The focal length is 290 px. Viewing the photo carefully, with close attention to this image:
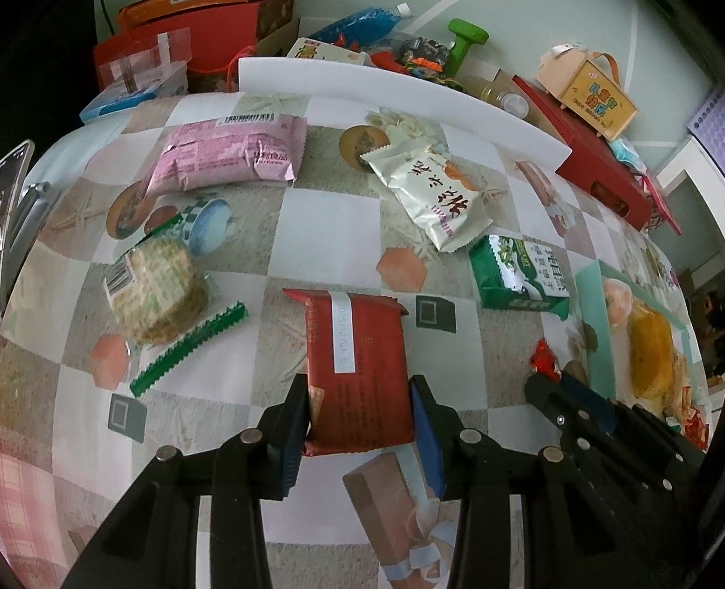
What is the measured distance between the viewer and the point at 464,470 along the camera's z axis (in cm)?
6.5

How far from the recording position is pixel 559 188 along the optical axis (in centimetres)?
25.8

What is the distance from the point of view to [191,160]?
13.4 centimetres

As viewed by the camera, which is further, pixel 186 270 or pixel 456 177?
pixel 456 177

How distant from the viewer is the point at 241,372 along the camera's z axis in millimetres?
121

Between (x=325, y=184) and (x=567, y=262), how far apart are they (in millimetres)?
219

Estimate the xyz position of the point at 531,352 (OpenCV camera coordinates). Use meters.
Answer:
(0.112, 0.037, 0.164)

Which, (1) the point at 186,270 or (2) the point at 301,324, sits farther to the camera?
(2) the point at 301,324

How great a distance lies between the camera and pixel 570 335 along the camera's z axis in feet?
0.594

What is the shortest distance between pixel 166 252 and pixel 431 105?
279 mm

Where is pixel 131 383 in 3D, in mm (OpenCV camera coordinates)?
(-101, 37, 91)

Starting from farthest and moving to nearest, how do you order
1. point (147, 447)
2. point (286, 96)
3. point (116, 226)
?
point (286, 96) → point (116, 226) → point (147, 447)

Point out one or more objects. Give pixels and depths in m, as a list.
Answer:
- red packet [358,362]: 0.110 m
- tabletop [340,213]: 0.173 m

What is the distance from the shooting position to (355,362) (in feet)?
0.359

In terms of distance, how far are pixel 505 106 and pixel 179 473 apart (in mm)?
482

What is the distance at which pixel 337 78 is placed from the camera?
0.227 m

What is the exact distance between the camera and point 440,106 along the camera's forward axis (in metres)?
0.251

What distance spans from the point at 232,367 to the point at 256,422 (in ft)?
0.090
